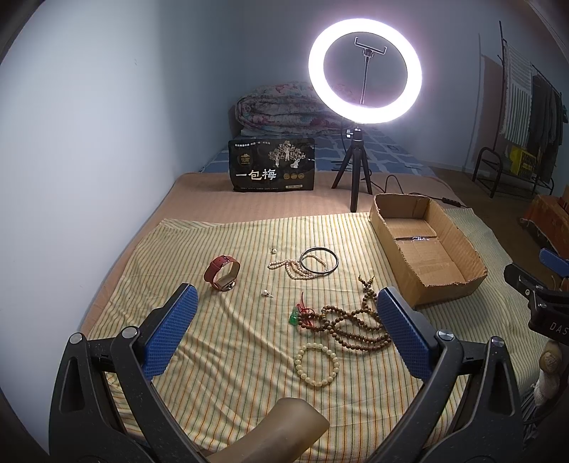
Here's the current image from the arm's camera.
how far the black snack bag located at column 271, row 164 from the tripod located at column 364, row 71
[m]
roughly 0.342 metres
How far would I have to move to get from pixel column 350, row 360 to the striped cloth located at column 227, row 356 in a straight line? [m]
roughly 0.164 metres
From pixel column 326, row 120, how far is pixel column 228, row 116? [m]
roughly 0.570 metres
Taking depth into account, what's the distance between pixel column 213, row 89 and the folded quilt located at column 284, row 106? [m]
roughly 0.422 metres
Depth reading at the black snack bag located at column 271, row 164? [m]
roughly 0.579 metres
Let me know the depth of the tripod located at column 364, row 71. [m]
roughly 0.379 metres
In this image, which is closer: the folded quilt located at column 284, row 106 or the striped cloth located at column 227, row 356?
the striped cloth
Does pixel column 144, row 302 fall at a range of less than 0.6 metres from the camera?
yep
